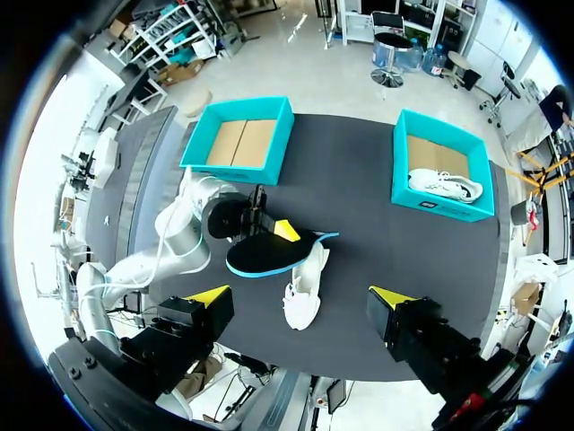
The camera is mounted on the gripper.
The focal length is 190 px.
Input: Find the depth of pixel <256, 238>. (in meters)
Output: Pixel <256, 238> lies at roughly 0.259 m from the camera.
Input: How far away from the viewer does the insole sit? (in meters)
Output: The distance from the camera to the insole is 0.219 m.
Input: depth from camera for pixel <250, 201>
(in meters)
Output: In this image, the depth of pixel <250, 201> is roughly 0.329 m.
